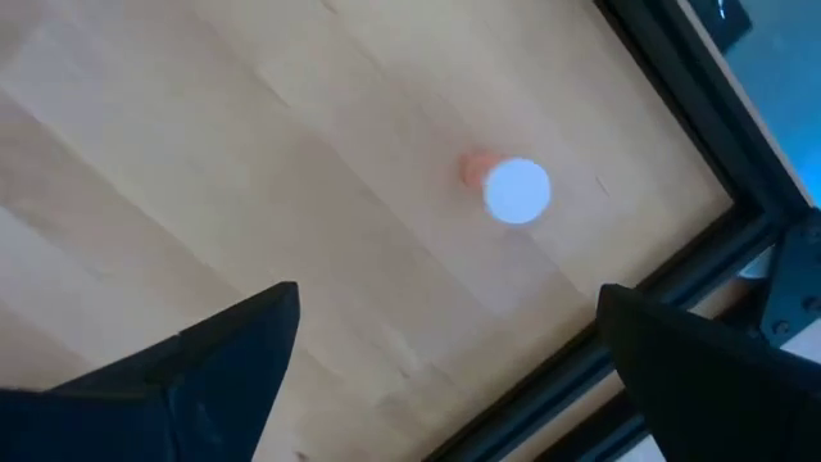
Operator: Compute the depth of the white cap seen at (517,181) in camera coordinates.
(A) 29.3 centimeters
(B) 16.7 centimeters
Robot: (B) 16.7 centimeters
Operator: Before I do anything, I need to know how wide the white cap seen at (517,181) is.
(A) 2.7 centimeters
(B) 5.5 centimeters
(C) 11.1 centimeters
Robot: (A) 2.7 centimeters
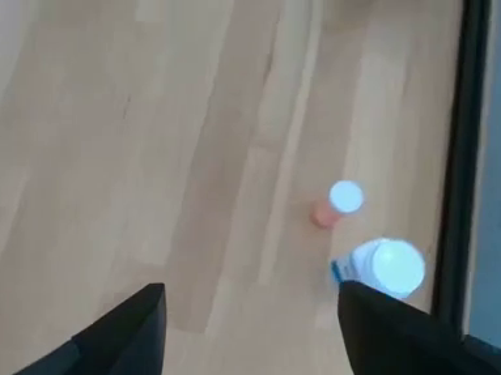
Operator: Compute the depth of the white cap seen at (344,194) in camera coordinates.
(A) 137.0 centimeters
(B) 33.7 centimeters
(C) 67.9 centimeters
Robot: (B) 33.7 centimeters
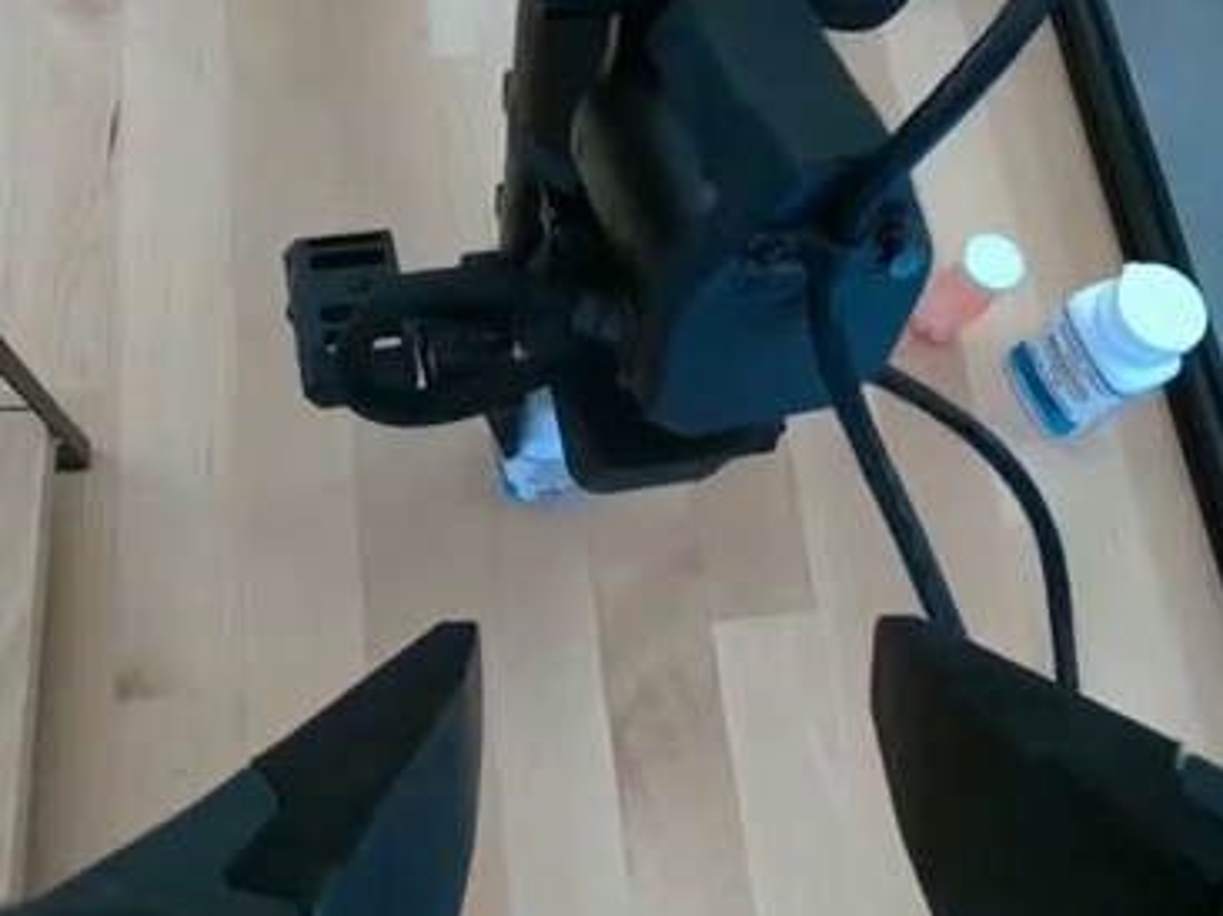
Operator: Compute the depth of the small pinkish bottle seen at (984,272) in camera coordinates.
(A) 9.6 centimeters
(B) 20.9 centimeters
(C) 45.4 centimeters
Robot: (C) 45.4 centimeters
